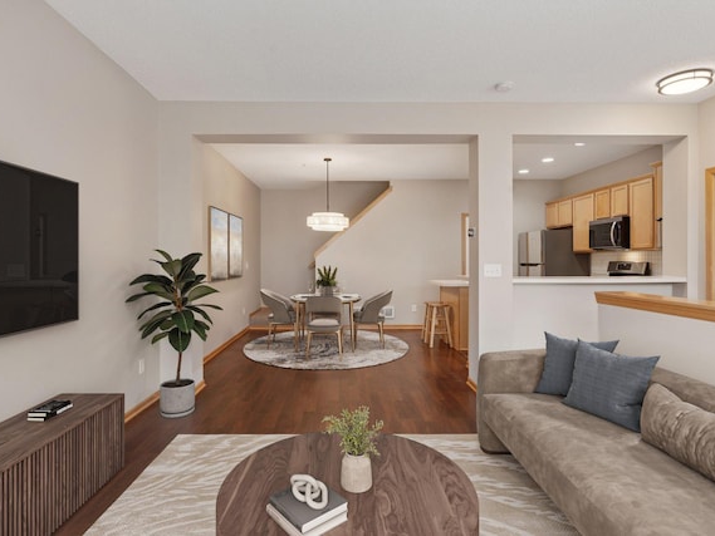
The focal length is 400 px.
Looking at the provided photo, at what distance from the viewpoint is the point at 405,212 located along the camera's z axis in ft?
23.6

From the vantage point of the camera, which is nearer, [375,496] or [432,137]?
[375,496]

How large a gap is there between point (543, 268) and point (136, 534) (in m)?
6.33

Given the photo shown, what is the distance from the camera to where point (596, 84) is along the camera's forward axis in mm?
3397

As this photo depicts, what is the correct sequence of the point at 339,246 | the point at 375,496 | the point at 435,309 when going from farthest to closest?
the point at 339,246 → the point at 435,309 → the point at 375,496

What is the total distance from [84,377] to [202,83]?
242 centimetres

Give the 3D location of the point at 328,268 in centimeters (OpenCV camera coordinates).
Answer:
(-53, 0, 714)

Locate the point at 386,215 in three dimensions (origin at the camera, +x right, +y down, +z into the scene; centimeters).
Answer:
(51, -95, 720)

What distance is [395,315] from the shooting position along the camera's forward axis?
7165 mm

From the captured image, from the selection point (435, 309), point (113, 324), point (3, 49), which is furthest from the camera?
point (435, 309)

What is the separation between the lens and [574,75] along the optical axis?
10.6ft

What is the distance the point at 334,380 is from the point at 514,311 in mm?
1948

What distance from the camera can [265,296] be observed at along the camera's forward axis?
541cm

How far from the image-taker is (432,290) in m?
7.26

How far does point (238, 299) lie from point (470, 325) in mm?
3861

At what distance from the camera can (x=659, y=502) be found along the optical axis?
1356 mm

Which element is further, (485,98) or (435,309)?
(435,309)

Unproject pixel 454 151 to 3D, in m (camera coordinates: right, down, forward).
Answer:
(1.27, -1.54, 5.31)

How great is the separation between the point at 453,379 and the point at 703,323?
242 cm

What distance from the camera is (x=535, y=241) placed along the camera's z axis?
264 inches

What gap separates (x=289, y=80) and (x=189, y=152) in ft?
3.80

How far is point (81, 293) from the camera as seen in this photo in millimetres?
2532

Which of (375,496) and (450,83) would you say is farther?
(450,83)
